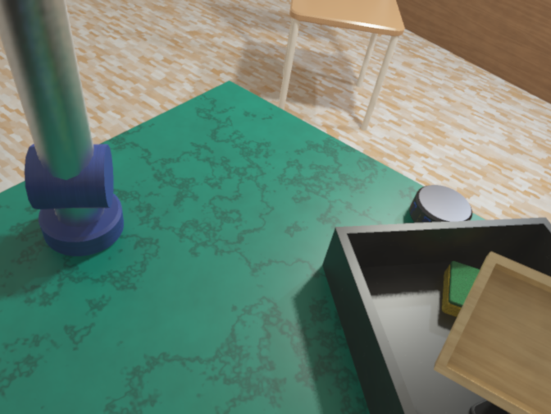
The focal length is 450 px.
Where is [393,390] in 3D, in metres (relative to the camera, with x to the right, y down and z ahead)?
(0.108, 0.168, 0.412)

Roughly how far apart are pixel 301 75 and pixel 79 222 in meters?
1.900

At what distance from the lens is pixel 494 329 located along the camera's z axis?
0.445 metres

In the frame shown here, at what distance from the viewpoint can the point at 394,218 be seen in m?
0.676

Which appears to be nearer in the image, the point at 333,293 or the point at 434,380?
the point at 434,380

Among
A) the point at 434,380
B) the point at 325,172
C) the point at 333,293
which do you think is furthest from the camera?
the point at 325,172

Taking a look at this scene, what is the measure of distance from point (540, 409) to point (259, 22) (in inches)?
102.35

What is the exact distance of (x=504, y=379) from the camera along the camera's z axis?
43.4 centimetres

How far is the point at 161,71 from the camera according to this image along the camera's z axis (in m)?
2.115

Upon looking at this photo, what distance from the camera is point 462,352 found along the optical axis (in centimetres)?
45.1

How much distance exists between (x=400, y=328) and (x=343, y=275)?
0.098 metres

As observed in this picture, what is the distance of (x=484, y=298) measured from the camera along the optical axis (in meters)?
0.454

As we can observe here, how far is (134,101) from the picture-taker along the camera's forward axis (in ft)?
6.263

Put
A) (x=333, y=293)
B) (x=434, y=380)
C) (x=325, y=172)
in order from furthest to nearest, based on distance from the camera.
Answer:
1. (x=325, y=172)
2. (x=333, y=293)
3. (x=434, y=380)

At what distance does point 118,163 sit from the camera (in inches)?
26.65

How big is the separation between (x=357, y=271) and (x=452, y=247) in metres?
0.180

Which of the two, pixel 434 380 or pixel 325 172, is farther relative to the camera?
pixel 325 172

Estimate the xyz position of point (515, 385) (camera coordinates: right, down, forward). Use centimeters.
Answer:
(22.8, 17.0, 43.0)

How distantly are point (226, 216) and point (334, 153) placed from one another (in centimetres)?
24.6

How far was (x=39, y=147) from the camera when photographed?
1.487ft

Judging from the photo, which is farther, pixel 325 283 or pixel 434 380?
pixel 325 283

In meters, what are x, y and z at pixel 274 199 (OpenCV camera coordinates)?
(-0.002, -0.012, 0.669)

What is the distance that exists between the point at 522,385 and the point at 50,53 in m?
0.525
